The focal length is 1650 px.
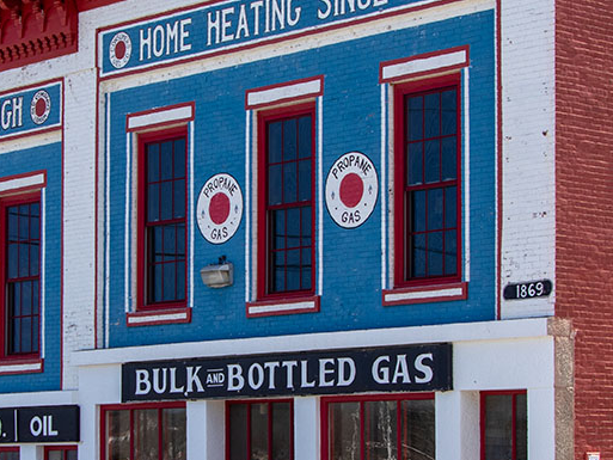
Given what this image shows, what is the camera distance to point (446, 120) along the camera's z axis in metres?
17.5

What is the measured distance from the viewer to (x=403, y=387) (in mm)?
16963

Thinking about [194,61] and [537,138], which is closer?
[537,138]

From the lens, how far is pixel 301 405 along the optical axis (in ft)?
59.6

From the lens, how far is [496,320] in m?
16.5

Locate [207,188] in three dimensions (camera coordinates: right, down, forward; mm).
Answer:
(-1180, -498, 19645)

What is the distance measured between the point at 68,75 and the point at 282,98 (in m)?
4.14

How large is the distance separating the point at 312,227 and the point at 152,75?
3349 millimetres

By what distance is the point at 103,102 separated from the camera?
833 inches

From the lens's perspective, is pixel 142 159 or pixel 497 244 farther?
pixel 142 159

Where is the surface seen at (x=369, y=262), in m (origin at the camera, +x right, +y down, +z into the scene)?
(0.67, 0.35, 17.79)

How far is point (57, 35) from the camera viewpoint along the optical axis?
2195cm

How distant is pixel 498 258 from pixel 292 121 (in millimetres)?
3581

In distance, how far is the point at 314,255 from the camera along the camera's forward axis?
18.5 meters

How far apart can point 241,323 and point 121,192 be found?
9.06 feet

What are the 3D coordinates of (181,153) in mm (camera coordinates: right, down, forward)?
(-1540, -939, 20268)

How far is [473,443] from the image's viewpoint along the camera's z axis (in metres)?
16.8

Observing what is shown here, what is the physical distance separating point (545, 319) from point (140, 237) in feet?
20.8

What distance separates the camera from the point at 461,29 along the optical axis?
56.5 ft

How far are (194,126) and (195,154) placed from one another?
35cm
